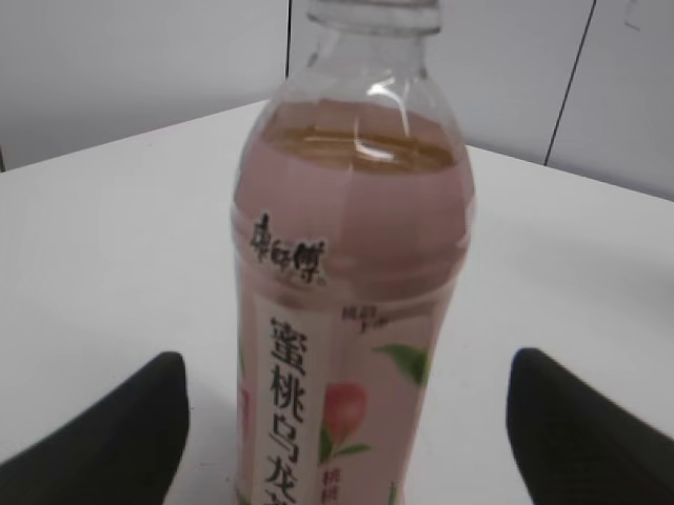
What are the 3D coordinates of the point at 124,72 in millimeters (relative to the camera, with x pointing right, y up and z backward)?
(-243, 187, -597)

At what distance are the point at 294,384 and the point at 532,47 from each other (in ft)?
1.88

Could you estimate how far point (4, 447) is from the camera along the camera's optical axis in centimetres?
21.3

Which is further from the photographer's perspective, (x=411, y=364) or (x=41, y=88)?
(x=41, y=88)

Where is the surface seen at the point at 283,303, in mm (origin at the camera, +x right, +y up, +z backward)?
(-12, -16, -120)

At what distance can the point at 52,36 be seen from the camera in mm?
519

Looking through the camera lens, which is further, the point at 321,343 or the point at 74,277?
the point at 74,277

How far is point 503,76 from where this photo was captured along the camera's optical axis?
62.2 centimetres

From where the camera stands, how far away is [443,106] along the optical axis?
2.199 feet

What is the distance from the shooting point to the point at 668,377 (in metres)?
0.30

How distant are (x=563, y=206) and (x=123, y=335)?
16.08 inches

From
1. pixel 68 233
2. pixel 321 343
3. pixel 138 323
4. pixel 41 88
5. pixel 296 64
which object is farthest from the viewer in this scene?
pixel 296 64

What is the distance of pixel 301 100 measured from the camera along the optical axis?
0.381 ft

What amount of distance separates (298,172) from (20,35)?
0.52m

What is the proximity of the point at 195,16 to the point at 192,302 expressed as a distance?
467 millimetres

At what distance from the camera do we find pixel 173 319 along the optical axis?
29.3 centimetres

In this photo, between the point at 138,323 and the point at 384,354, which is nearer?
the point at 384,354

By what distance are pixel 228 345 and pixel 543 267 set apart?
0.25 meters

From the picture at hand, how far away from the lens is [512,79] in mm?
618

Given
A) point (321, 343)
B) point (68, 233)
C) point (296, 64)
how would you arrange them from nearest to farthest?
point (321, 343) → point (68, 233) → point (296, 64)

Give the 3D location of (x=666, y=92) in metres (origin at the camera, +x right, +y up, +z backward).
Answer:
(0.337, 0.147, -0.535)

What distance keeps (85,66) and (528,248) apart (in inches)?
19.05

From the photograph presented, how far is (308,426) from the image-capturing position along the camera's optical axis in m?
0.14
